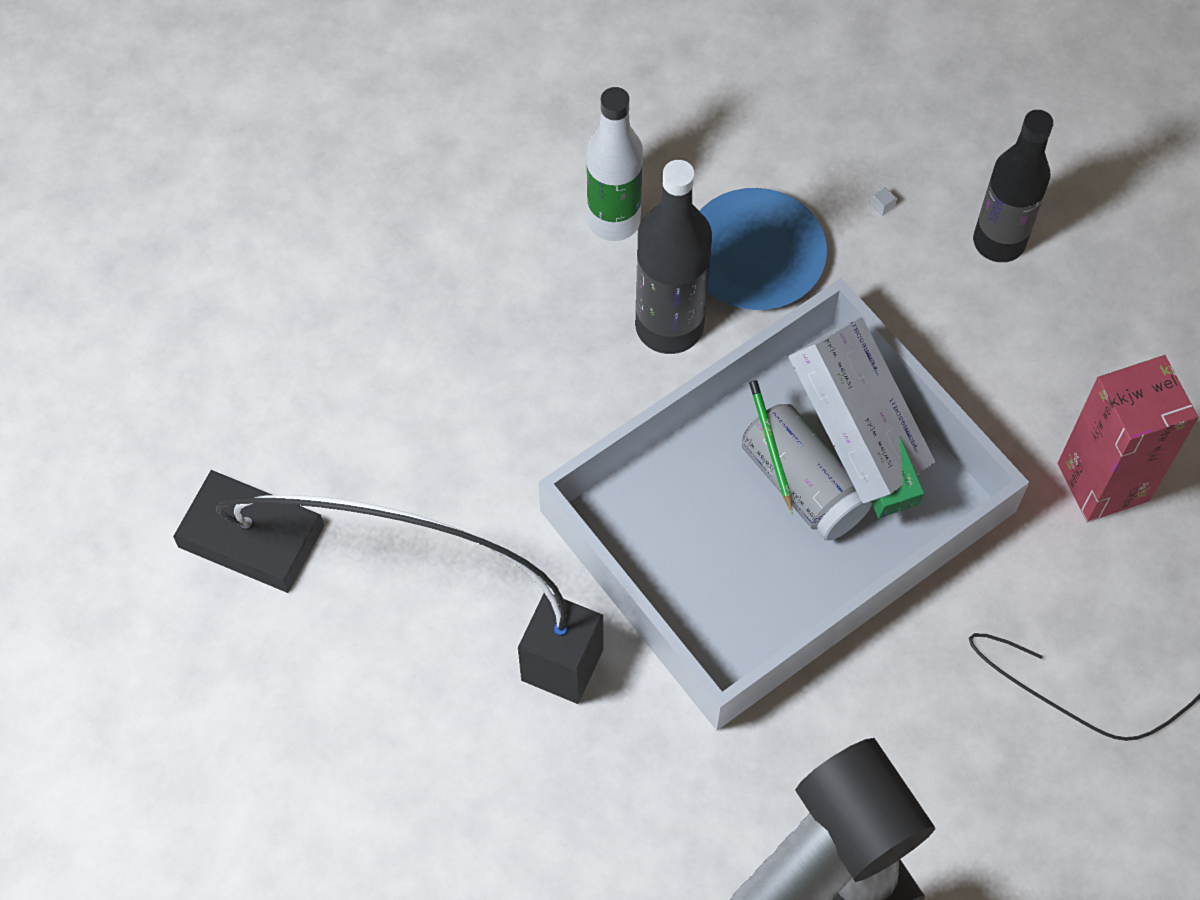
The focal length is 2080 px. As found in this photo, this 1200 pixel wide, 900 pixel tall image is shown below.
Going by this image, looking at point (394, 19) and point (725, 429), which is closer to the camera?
point (725, 429)

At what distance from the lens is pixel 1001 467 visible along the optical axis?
212.9cm

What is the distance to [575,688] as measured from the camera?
205.3 cm

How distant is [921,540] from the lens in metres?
2.17

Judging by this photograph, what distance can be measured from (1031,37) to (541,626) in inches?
37.99

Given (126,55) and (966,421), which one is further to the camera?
(126,55)

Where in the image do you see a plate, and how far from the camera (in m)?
(762,248), 2.321 m

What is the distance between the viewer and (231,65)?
7.985 feet

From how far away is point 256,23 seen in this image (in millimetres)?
2460

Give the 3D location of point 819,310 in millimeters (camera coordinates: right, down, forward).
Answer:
(235, -149, 2225)

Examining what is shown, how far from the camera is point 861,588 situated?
214.8 centimetres

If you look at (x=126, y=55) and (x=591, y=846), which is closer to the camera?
(x=591, y=846)

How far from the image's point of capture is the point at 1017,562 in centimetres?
216.3

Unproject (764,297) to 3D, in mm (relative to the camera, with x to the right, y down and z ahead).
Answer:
(181, -167, 2286)

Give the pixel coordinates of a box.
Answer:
[861, 408]

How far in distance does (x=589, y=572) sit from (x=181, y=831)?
48.4cm

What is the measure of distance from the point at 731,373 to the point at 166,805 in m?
0.73

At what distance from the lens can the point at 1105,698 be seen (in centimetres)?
209.9

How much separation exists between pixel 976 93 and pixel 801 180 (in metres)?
0.24
